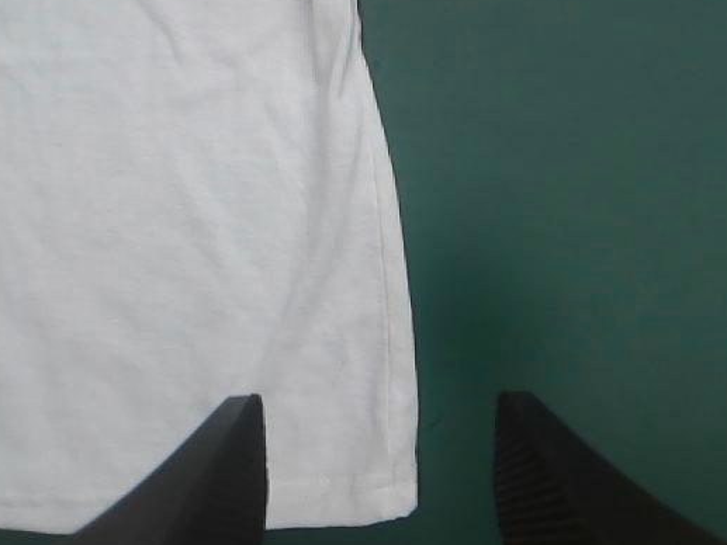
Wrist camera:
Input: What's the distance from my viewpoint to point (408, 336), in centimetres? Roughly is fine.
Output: 30 centimetres
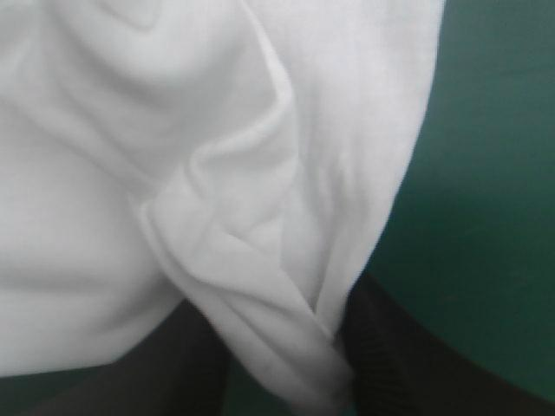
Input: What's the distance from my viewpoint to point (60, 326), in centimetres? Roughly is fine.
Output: 12 centimetres
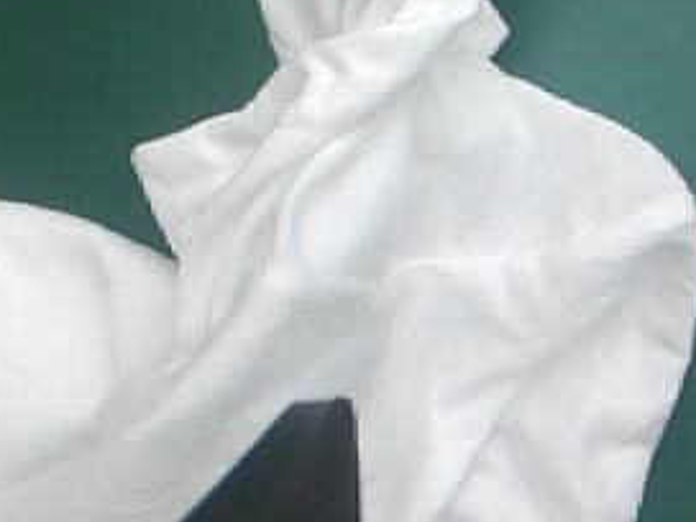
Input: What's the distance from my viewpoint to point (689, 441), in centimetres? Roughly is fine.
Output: 30 centimetres
